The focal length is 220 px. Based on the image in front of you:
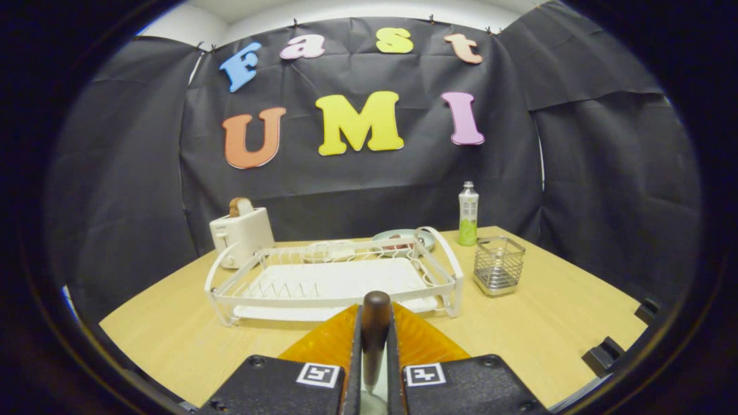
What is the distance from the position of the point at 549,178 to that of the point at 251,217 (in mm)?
1218

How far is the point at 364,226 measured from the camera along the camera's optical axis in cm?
87.8

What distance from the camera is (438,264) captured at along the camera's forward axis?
36.8cm

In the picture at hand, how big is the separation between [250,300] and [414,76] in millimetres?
1064

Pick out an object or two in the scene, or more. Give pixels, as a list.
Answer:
- spoon (375,329)

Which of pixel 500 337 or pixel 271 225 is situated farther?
pixel 271 225

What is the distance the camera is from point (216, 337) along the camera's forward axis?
22.3 cm

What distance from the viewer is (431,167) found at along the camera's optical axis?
862 mm

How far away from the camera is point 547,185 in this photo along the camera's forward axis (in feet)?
2.617

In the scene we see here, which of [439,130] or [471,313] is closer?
[471,313]

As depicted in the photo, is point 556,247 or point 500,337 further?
point 556,247

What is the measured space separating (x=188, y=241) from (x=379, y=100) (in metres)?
1.166

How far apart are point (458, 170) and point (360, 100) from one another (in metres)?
0.530

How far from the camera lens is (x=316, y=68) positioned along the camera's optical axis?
2.564 feet

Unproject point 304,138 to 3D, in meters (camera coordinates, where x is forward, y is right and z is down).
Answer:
(0.826, -0.260, -0.322)

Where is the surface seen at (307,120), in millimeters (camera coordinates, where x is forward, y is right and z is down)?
(818, -254, -412)

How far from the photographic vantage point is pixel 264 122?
806mm

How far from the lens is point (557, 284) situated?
303mm
